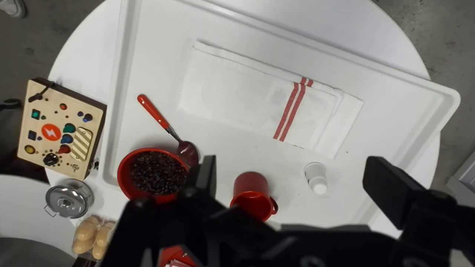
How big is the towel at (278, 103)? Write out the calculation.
True size ≈ 35.6 cm
Edge pixels: (185, 75), (351, 126)
Apparent size = √((351 - 185)² + (126 - 75)²) = 174 px
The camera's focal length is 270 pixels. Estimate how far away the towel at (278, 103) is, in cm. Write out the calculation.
Depth = focal length · true size / apparent size = 270 · 35.6 / 174 = 55.2 cm
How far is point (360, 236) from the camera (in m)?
0.10
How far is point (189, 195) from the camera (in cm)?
11.2
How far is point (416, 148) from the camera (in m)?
0.55
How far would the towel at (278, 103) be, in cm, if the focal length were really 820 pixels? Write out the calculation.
Depth = focal length · true size / apparent size = 820 · 35.6 / 174 = 167.8 cm
